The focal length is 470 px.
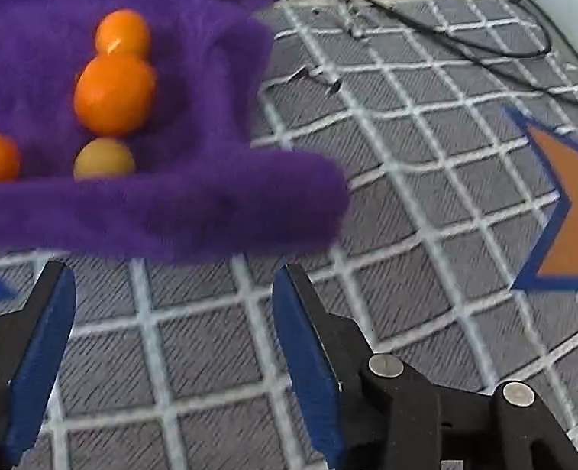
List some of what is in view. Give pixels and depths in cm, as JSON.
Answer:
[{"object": "checked cloth", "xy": [431, 169], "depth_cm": 23.9}, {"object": "fruits", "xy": [114, 92], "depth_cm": 19.6}, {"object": "grey mat", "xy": [240, 426], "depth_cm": 16.9}]

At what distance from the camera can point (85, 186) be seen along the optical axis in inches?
6.64

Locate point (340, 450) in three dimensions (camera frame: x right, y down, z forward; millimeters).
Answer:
(10, 36, 74)

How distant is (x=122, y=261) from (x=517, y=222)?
0.20 m

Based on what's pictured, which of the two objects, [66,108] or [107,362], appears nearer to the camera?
[107,362]

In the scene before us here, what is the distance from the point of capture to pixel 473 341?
0.608ft

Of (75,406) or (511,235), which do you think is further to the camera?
(511,235)

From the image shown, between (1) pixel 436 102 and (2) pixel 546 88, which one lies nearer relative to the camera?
(1) pixel 436 102

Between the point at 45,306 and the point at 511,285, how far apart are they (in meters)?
0.20

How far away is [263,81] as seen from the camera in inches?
10.12

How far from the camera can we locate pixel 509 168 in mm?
249

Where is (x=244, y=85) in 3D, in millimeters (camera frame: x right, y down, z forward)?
(-21, -73, 224)

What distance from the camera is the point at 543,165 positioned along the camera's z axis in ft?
0.83

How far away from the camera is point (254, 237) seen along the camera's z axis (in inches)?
7.75

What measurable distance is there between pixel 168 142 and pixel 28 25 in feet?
0.49

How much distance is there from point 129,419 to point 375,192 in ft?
0.48

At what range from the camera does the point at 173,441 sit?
0.530 ft

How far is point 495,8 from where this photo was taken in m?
0.34
